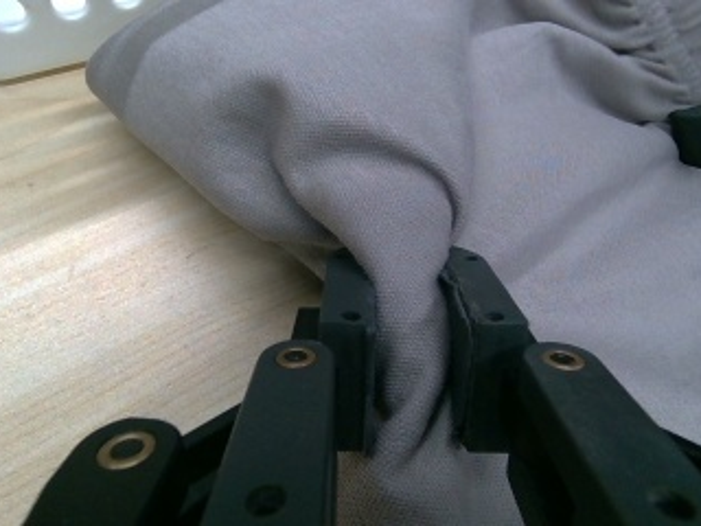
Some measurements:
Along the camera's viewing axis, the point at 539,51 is 6.3 in out.
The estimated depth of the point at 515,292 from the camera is 4.7 in.
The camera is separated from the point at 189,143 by 3.7 in.
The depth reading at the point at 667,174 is 6.4 in.
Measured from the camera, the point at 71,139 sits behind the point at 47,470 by 1.4 in.
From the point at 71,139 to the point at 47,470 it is 3.5 in.
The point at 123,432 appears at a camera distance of 2.4 in.
